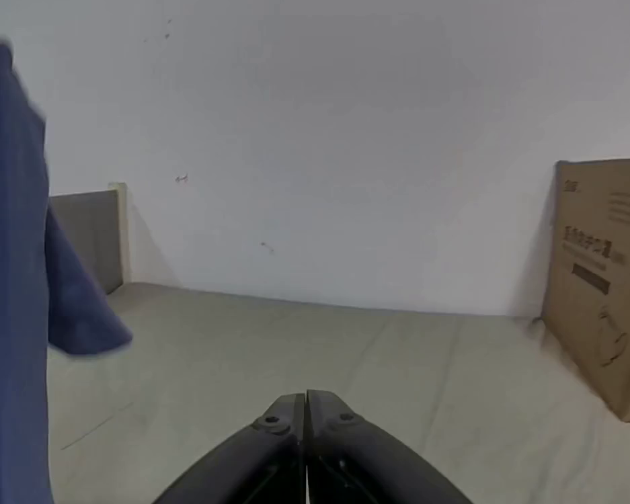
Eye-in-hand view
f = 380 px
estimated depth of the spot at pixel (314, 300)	50.5 inches
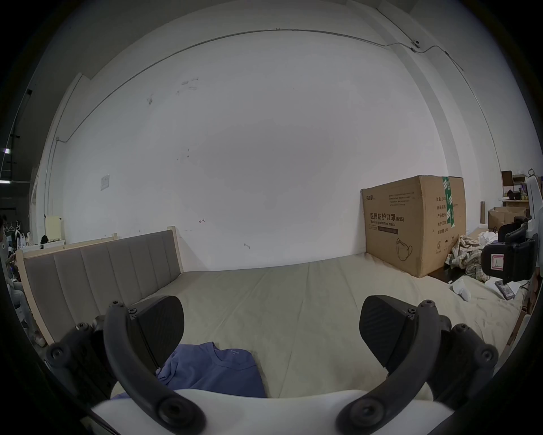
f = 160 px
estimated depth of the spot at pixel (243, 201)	45.2 inches
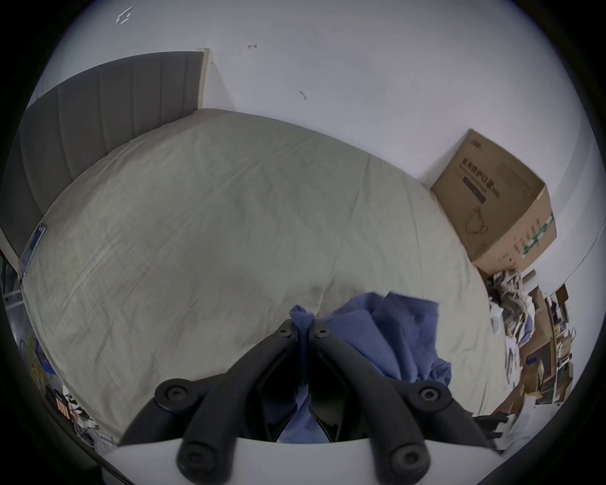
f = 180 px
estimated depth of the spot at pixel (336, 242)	13.5 inches
